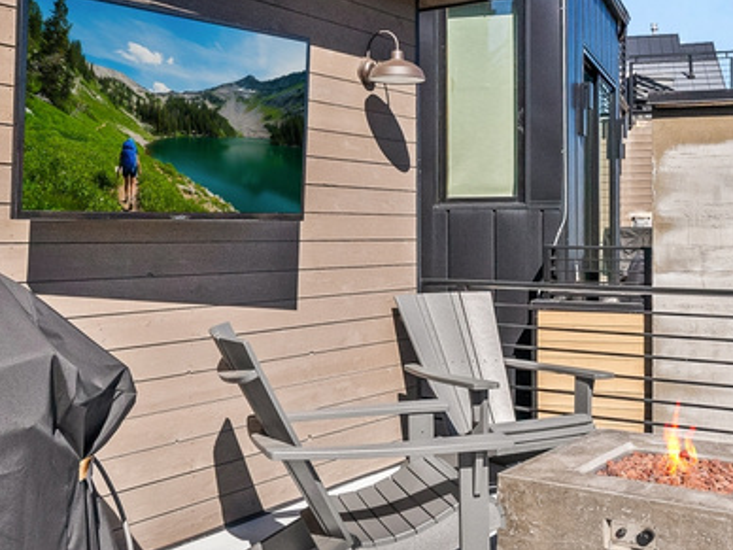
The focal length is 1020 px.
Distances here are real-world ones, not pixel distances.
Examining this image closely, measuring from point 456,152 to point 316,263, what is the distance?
2.51 meters

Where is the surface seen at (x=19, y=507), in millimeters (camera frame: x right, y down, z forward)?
(-770, 517, 2307)

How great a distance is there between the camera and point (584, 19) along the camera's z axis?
852 centimetres

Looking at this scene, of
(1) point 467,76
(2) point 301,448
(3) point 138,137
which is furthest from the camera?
(1) point 467,76

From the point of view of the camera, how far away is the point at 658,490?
318cm

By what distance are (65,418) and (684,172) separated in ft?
16.6

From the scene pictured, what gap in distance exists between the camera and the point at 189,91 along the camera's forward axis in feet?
12.7

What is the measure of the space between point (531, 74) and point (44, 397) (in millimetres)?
5305

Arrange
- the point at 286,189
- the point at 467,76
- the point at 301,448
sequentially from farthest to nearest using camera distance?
the point at 467,76, the point at 286,189, the point at 301,448

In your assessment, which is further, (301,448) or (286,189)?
(286,189)

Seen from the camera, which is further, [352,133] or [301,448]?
[352,133]

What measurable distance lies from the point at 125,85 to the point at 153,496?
155 centimetres

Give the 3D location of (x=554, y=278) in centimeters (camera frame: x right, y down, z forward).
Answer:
(133, 3, 714)

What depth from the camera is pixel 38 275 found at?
139 inches

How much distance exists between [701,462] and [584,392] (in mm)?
840

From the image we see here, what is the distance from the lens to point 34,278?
351 cm

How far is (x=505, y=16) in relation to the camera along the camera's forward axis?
716 cm

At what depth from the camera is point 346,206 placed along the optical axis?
5.01 metres

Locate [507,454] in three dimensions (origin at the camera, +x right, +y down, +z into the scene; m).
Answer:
(0.57, 0.72, 4.11)

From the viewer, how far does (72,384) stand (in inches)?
97.8

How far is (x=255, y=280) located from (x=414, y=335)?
2.41 ft

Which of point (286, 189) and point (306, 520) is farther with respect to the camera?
point (286, 189)

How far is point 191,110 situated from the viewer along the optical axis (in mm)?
3912
